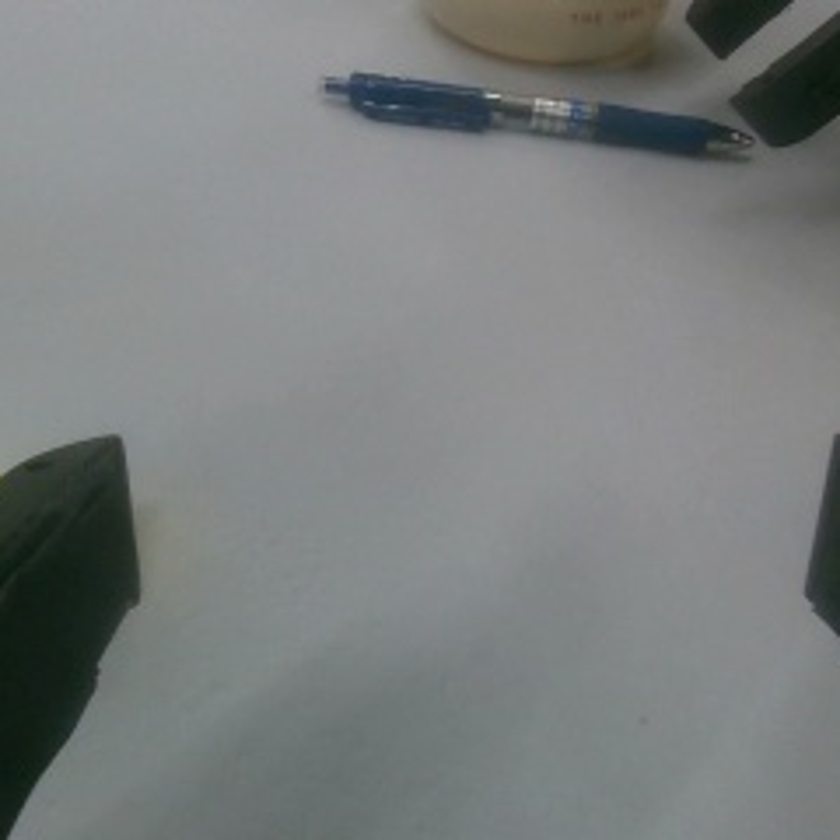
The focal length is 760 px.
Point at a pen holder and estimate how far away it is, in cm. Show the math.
Location: (540, 43)
Endpoints: (446, 31), (656, 31)
Size in the image = 656 - 446 = 210 px
Real size ≈ 8.2 cm
Depth = focal length · real size / size in the image = 760 · 8.2 / 210 = 29.7 cm
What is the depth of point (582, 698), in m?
0.133
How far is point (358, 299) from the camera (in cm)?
19.7
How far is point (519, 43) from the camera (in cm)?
28.3
